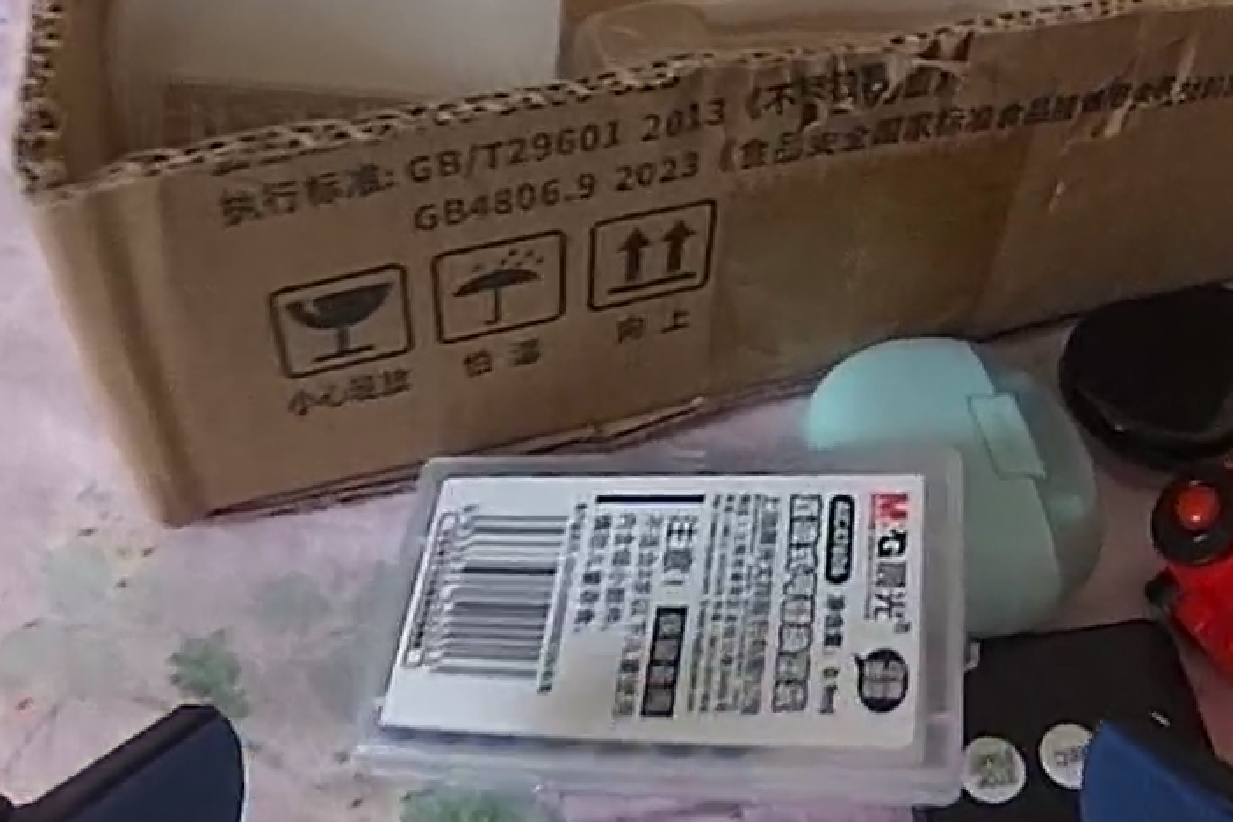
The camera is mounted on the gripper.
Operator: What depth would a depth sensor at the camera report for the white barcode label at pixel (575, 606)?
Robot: about 0.189 m
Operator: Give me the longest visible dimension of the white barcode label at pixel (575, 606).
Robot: about 0.076 m
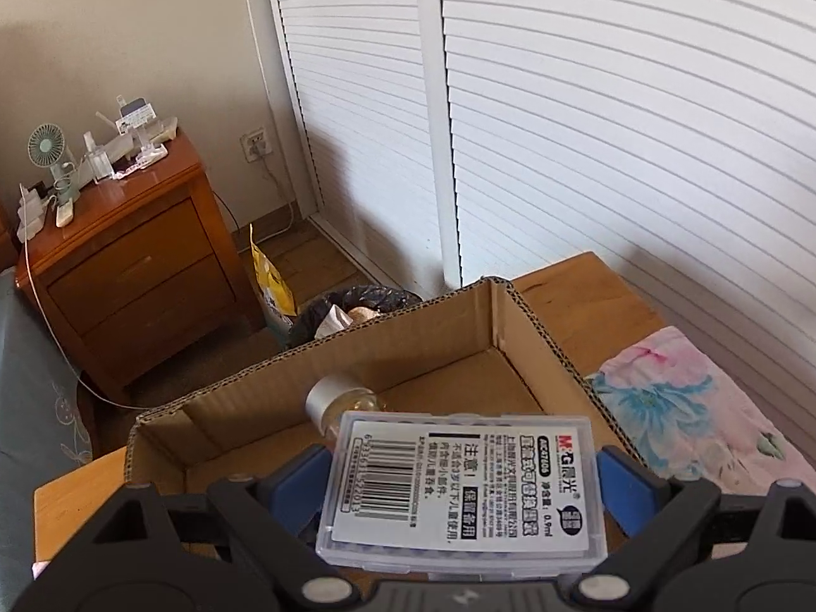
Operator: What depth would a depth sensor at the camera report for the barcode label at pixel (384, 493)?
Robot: about 0.133 m
